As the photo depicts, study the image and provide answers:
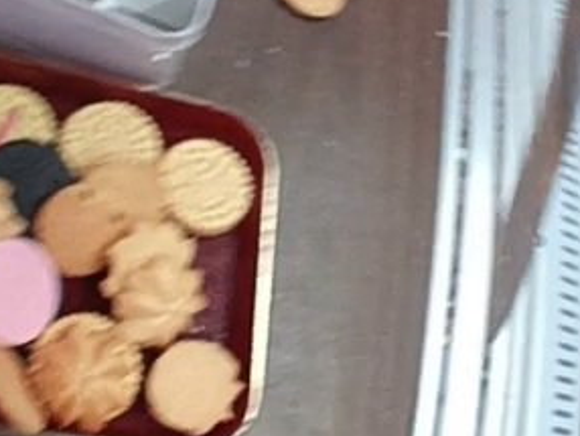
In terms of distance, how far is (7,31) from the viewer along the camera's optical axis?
305 mm

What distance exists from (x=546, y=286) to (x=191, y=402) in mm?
247

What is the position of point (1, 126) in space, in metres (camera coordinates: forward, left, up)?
(0.295, 0.134, 0.042)

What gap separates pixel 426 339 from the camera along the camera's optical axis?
370 millimetres

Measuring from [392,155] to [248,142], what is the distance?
99 mm

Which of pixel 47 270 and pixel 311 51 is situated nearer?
pixel 47 270

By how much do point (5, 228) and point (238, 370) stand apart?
0.402 feet

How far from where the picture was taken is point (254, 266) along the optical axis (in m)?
0.324

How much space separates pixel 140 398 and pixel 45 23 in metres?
0.177

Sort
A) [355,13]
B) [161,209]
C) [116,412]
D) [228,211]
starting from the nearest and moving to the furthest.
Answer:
1. [116,412]
2. [161,209]
3. [228,211]
4. [355,13]

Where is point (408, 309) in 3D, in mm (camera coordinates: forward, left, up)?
(371, -65, -50)

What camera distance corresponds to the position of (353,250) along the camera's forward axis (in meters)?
0.368

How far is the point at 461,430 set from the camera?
14.24 inches

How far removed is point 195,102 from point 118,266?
0.093 m

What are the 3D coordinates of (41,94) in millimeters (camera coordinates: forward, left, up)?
(314, 121, 60)

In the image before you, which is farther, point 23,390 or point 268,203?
point 268,203

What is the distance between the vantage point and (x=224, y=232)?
13.10 inches

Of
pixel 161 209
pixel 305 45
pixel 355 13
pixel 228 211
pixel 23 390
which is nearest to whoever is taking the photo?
pixel 23 390

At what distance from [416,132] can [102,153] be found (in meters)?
0.196

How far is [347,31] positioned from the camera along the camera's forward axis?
0.414m

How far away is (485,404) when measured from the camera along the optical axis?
1.224 feet

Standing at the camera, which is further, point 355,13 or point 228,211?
point 355,13

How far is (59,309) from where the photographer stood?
0.290m
